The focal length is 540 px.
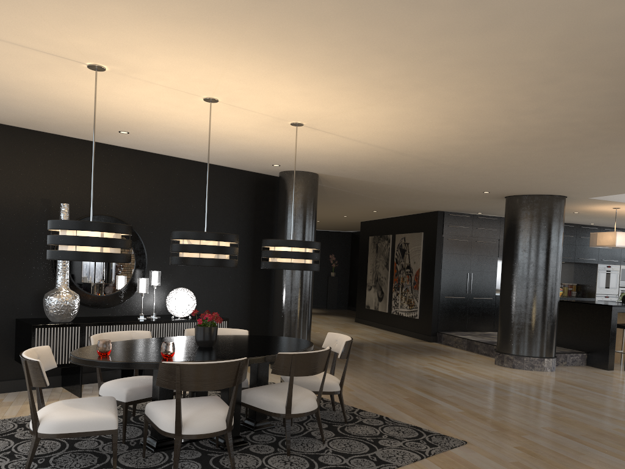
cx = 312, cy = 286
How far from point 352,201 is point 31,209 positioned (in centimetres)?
606

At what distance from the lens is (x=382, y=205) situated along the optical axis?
422 inches

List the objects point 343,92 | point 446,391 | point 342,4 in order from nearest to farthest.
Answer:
point 342,4, point 343,92, point 446,391

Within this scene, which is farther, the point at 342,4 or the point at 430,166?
the point at 430,166

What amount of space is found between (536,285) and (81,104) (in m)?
6.81

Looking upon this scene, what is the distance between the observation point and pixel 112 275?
20.5 ft

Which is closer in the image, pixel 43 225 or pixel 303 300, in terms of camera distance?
pixel 43 225

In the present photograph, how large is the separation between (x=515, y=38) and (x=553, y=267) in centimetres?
614

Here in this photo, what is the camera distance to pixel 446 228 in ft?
36.7

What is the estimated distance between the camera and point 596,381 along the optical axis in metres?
7.79

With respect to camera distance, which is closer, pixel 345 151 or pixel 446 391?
pixel 345 151

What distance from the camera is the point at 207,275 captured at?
280 inches

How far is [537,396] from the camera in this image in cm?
660

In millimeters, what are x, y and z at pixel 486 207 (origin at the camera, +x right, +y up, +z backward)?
(3319, 1494, -10298)

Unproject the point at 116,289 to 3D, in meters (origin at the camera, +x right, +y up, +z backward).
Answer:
(-2.29, -0.03, -6.28)

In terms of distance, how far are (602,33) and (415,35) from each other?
957mm

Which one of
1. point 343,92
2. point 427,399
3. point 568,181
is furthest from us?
point 568,181

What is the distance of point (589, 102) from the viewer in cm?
389

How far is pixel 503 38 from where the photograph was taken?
2.92 metres

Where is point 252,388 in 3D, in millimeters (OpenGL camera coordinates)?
(-492, -834, -4411)

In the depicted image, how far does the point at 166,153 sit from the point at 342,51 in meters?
3.87

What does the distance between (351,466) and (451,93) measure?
2782 millimetres

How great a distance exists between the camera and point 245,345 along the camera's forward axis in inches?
178
